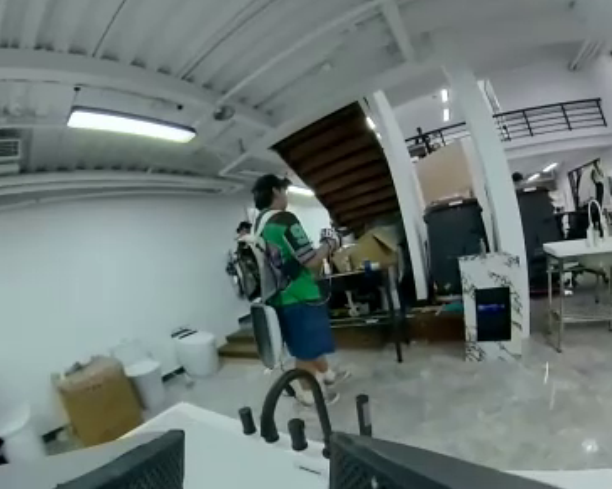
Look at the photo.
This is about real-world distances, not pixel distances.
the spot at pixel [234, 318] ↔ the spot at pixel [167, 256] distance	1.53 metres
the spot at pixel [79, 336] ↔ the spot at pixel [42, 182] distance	1.68 metres
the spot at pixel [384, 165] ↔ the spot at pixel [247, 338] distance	3.24 metres
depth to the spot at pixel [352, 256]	2.75 metres
